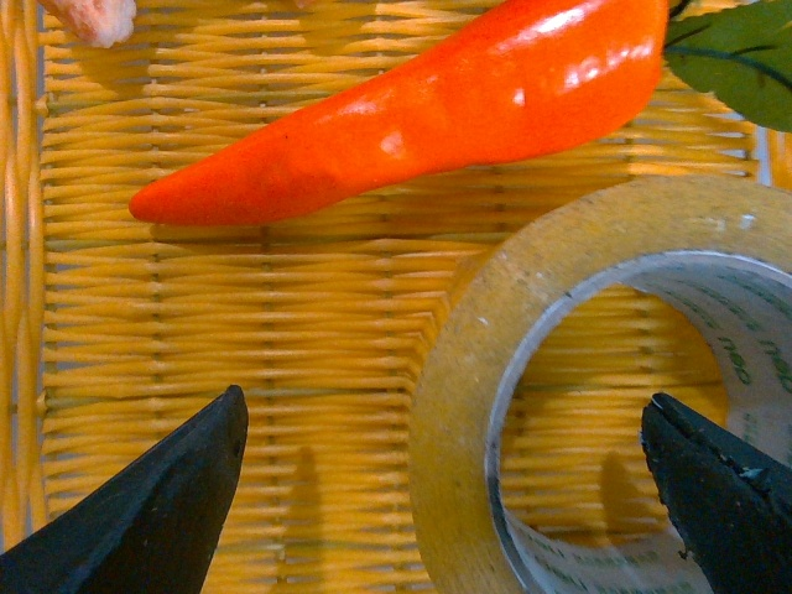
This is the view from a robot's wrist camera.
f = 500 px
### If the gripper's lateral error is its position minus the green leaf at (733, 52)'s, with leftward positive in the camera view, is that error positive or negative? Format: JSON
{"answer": "positive"}

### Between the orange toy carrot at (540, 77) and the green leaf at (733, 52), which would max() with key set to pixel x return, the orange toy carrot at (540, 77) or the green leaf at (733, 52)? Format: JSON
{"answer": "the green leaf"}

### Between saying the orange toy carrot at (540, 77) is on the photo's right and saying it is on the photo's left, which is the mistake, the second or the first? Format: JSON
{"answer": "the second"}

